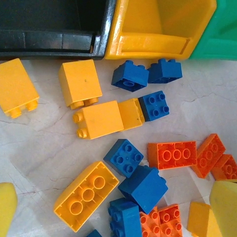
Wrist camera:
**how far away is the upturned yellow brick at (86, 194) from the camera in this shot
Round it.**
8 in.

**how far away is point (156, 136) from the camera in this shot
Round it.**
10 in.

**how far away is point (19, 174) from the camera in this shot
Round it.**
7 in.

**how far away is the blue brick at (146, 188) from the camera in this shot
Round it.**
8 in.

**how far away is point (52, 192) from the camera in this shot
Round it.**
8 in.

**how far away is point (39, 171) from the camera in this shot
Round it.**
8 in.

